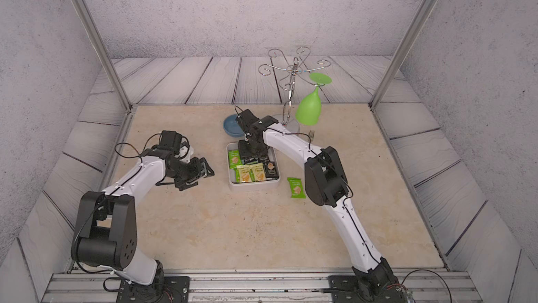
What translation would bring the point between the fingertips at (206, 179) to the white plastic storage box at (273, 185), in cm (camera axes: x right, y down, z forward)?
23.9, 3.4, 6.1
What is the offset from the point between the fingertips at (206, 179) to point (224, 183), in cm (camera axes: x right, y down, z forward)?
6.0, 3.2, 7.9
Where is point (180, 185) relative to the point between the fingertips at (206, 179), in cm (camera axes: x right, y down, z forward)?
-7.1, 0.2, -8.1
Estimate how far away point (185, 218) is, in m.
0.89
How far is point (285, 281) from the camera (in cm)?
77.1
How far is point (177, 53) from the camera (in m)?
1.07
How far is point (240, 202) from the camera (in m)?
0.93
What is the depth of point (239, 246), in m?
0.83
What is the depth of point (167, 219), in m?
0.89
